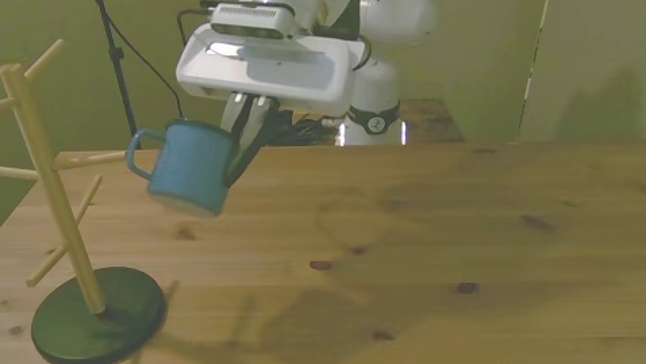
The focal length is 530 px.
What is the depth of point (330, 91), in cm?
52.1
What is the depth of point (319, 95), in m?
0.52
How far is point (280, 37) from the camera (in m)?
0.55
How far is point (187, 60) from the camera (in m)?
0.59
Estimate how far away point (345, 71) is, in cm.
52.6
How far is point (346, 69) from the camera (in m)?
0.53
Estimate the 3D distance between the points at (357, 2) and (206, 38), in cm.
23.6
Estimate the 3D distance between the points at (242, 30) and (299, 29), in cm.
6.5
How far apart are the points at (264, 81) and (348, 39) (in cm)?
9.8
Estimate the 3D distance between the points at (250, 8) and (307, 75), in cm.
9.9
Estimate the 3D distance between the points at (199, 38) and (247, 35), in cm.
5.8
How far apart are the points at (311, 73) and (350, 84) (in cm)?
4.1
